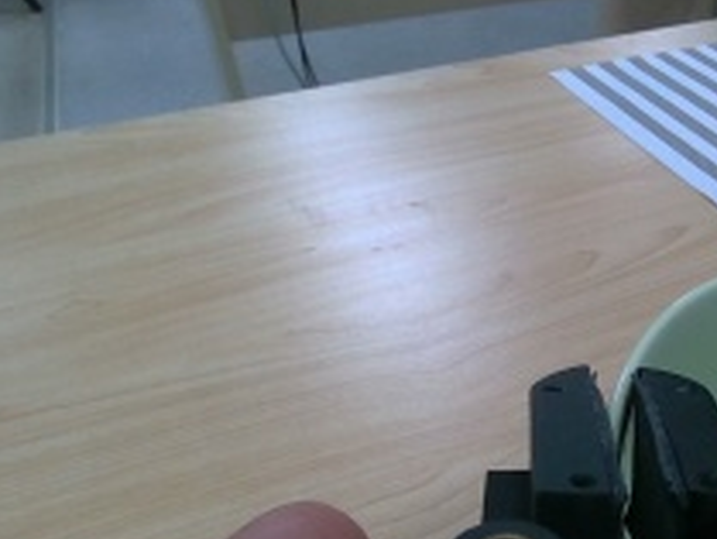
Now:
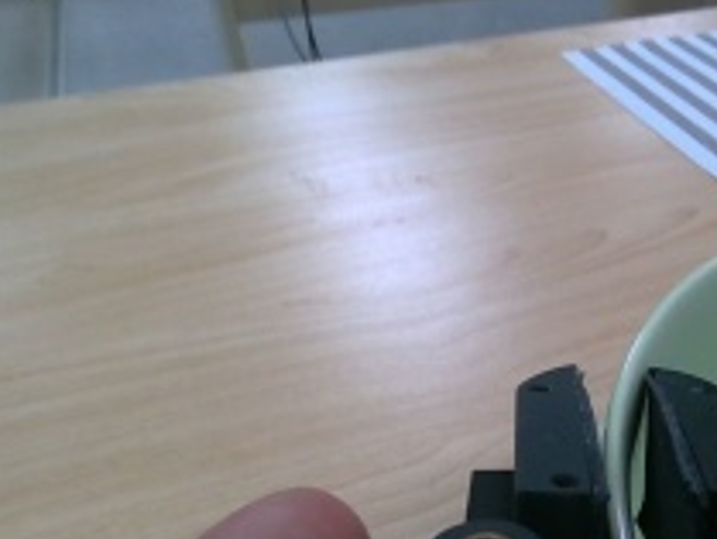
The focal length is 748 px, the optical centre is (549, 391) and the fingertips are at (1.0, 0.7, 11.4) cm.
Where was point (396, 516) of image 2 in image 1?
out of view
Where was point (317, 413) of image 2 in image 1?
[323, 441]
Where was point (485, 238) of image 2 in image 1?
[480, 262]
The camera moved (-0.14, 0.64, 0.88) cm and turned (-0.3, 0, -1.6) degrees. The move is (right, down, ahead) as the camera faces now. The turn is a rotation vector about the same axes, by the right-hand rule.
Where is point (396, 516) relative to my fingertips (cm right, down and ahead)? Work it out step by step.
Match in image 1: out of view, so can't triangulate
Estimated depth ~ 22.2 cm
Right of the camera = (x - centre x) * depth / focal length = (396 - 549) * 22.2 / 748 = -4.5 cm
Down from the camera = (y - centre y) * depth / focal length = (516 - 391) * 22.2 / 748 = 3.7 cm
From the fingertips = (right, down, depth) - fingertips = (-4.5, 3.7, 22.2) - (1.0, 0.7, 11.4) = (-5.5, 3.0, 10.8) cm
Would the fingertips close on that exact spot? no
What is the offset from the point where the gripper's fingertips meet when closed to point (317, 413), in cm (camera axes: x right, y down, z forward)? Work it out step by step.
Match in image 1: (323, 441)
Lens distortion: small
Without the rotation = (323, 441) rotated by (0.3, 0, 1.6) degrees = (322, 431)
Disparity in y = 431 - 413 = 18 px
Pixels from centre = 431 - 391 = 40 px
Depth = (focal length * move down - pixels from centre * move ahead) / disparity = (748 * 0.64 - 40 * 0.88) / 18 = (478.72 - 35.2) / 18 = 443.52 / 18 = 24.6 cm
Right of the camera = (x - centre x) * depth / focal length = (317 - 549) * 24.6 / 748 = -7.6 cm
Down from the camera = (y - centre y) * depth / focal length = (413 - 391) * 24.6 / 748 = 0.7 cm
From the fingertips = (right, down, depth) - fingertips = (-7.6, 0.7, 24.6) - (1.0, 0.7, 11.4) = (-8.6, 0.0, 13.2) cm
Would the fingertips close on that exact spot? no
